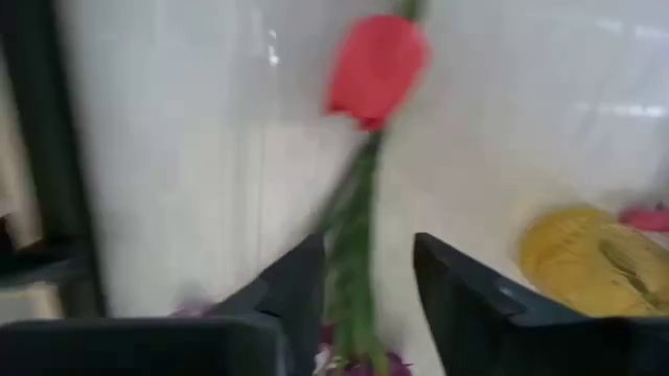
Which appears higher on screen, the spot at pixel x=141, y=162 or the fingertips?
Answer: the spot at pixel x=141, y=162
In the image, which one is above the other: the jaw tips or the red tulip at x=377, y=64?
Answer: the red tulip at x=377, y=64
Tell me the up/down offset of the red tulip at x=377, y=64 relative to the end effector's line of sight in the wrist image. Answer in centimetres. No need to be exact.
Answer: up by 6 cm
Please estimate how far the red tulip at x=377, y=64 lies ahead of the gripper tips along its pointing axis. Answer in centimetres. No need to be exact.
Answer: 5 cm
